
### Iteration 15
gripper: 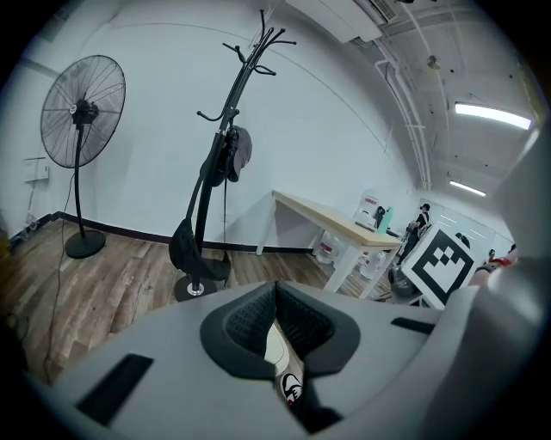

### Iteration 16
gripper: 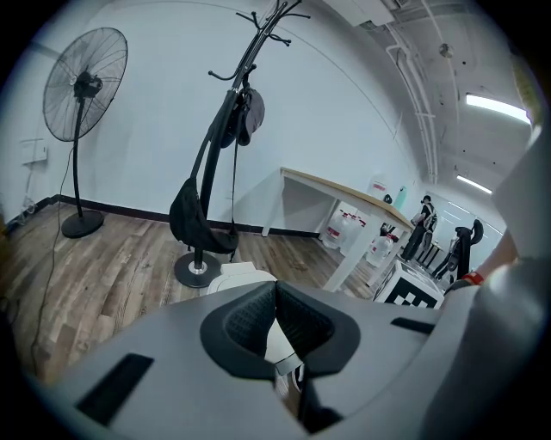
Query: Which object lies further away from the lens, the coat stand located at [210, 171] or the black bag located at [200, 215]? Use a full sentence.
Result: Between the coat stand located at [210, 171] and the black bag located at [200, 215], the one lying at greater depth is the coat stand.
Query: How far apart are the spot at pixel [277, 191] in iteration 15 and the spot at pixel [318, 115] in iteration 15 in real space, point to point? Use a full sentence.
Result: The estimated distance from the spot at pixel [318, 115] in iteration 15 to the spot at pixel [277, 191] in iteration 15 is 3.5 ft.
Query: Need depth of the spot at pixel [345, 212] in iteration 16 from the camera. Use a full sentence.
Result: The z-distance from the camera to the spot at pixel [345, 212] in iteration 16 is 6.1 ft.
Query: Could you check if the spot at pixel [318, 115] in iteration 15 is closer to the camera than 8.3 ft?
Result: yes
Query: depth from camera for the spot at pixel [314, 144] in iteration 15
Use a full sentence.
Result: The spot at pixel [314, 144] in iteration 15 sits 4.5 ft from the camera.
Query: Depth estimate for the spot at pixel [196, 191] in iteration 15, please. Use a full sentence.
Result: The spot at pixel [196, 191] in iteration 15 appears at a camera distance of 1.7 ft.
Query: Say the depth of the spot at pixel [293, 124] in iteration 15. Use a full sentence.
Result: The spot at pixel [293, 124] in iteration 15 sits 4.0 ft from the camera.
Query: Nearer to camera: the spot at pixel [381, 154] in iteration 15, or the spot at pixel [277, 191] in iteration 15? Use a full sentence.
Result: From the camera's viewpoint, the closer of the spot at pixel [381, 154] in iteration 15 and the spot at pixel [277, 191] in iteration 15 is the spot at pixel [277, 191] in iteration 15.
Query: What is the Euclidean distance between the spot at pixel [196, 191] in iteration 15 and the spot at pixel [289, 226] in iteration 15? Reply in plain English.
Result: Straight-line distance, the spot at pixel [196, 191] in iteration 15 to the spot at pixel [289, 226] in iteration 15: 4.3 ft.
